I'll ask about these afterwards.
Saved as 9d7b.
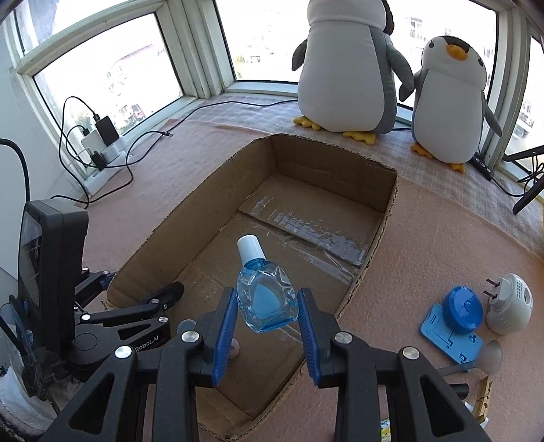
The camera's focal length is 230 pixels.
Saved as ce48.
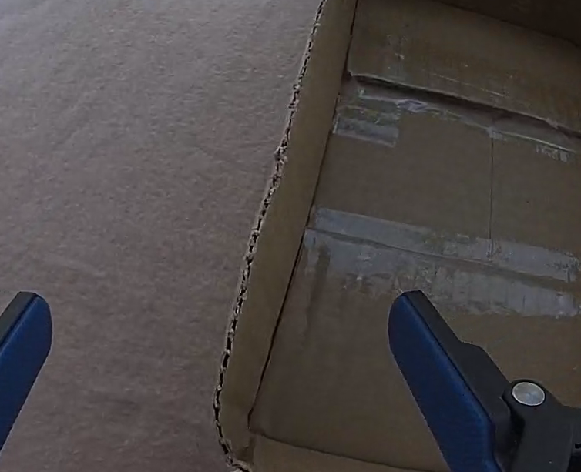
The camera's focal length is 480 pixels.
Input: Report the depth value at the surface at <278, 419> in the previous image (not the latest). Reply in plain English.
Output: Looks like 5.2 inches.
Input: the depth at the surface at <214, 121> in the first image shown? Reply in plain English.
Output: About 18.2 inches.
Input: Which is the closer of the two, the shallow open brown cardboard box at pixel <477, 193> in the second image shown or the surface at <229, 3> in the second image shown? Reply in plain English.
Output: Closer: the shallow open brown cardboard box at pixel <477, 193> in the second image shown
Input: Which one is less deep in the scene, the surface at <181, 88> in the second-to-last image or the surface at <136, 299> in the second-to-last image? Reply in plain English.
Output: That would be the surface at <136, 299> in the second-to-last image.
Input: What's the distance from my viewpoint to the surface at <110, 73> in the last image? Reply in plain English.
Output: 8.6 inches or so.
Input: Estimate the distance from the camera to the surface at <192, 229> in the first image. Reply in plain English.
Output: I'd estimate 9.0 inches.
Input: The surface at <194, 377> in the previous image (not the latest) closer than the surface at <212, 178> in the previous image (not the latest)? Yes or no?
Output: Yes.
